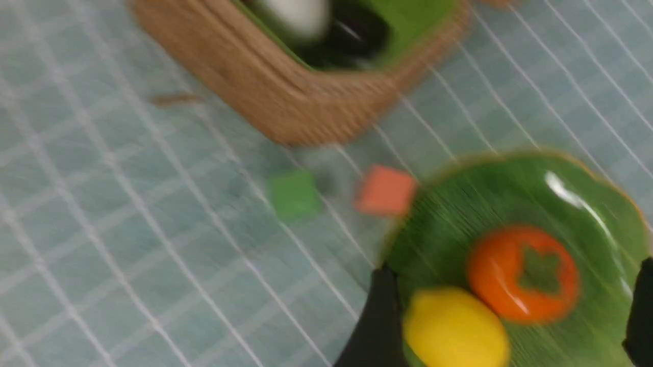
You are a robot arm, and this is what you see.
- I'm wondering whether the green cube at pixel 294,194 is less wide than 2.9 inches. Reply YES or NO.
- YES
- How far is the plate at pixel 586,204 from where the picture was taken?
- 16.3 inches.
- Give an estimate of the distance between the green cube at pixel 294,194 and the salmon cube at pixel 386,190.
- Estimated: 3.0 inches.
